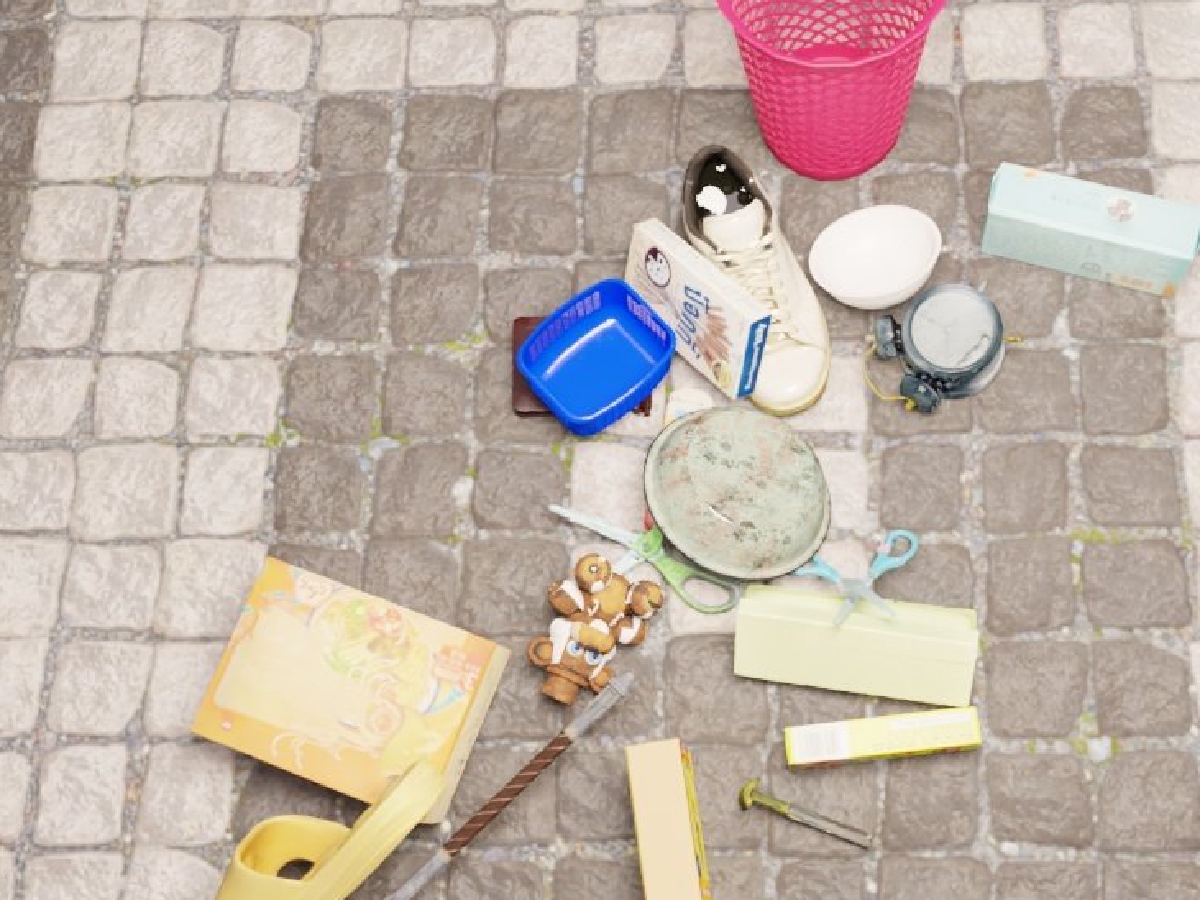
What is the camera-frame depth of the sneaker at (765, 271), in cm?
123.9
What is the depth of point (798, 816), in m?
1.13
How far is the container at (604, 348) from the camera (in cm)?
123.1
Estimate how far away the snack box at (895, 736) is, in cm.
115.1
